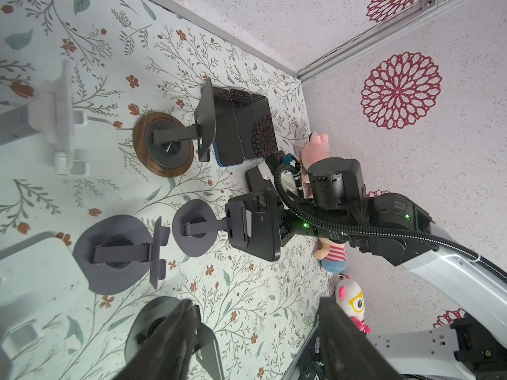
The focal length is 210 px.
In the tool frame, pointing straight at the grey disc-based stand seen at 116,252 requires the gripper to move down.
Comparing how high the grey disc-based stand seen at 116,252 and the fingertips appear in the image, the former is higher.
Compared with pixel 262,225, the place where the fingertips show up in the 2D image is lower.
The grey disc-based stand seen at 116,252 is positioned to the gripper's left.
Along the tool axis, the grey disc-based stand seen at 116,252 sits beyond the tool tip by 11.7 cm.
